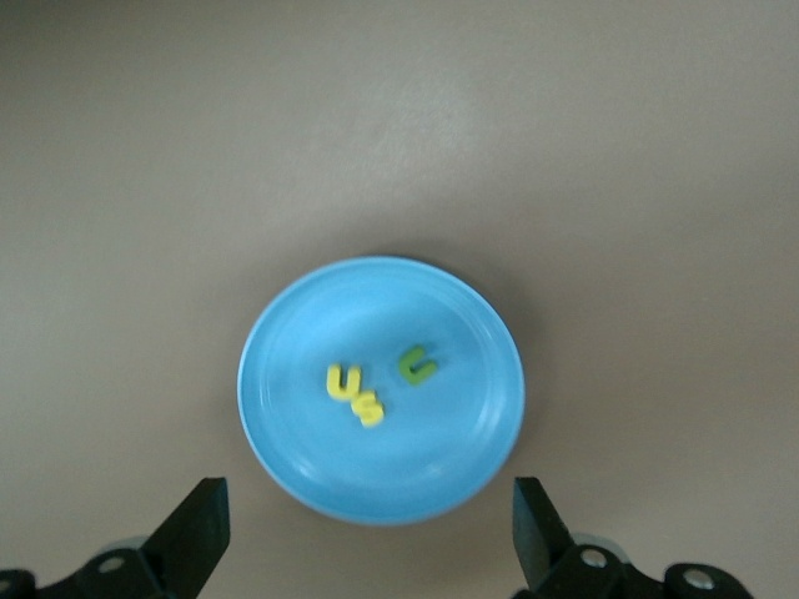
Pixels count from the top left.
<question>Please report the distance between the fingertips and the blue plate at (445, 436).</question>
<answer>0.199 m in a straight line.</answer>
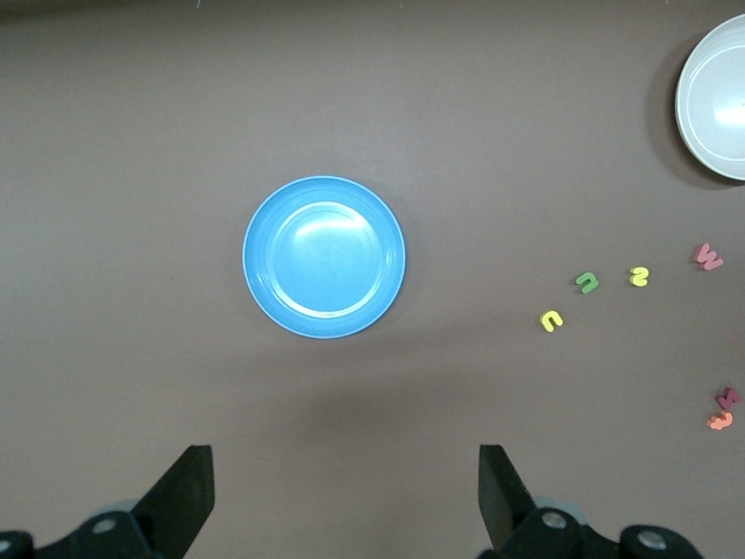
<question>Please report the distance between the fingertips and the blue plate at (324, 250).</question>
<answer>0.415 m in a straight line.</answer>
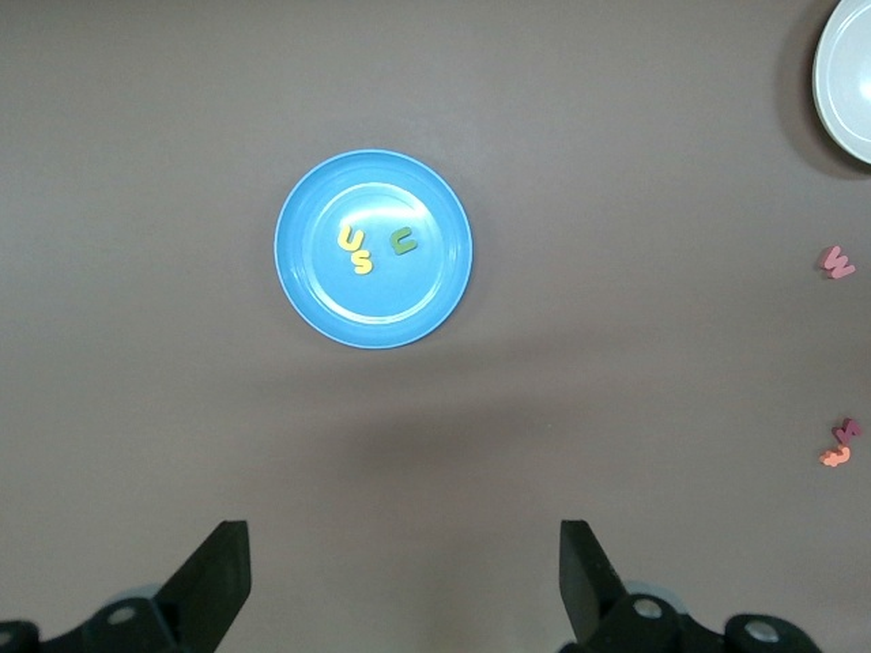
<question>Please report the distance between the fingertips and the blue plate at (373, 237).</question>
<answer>0.412 m in a straight line.</answer>
